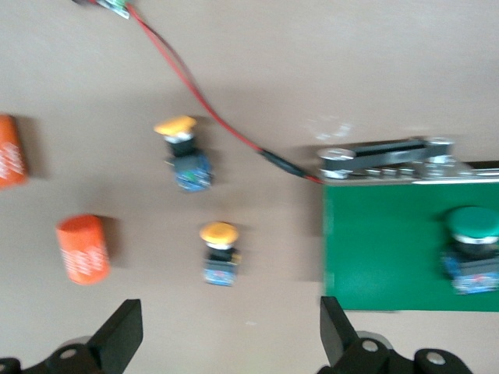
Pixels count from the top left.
To bring the tool in line with the orange cylinder @ (x=80, y=234), nudge it left.
To bring the tool in line with the green button @ (x=477, y=222), nudge it right.
To bring the tool in line with the yellow button @ (x=217, y=233), nudge it left.
In the wrist view, the vertical jog that puts the tool tip in line with the green button @ (x=477, y=222) is 0.024 m up.
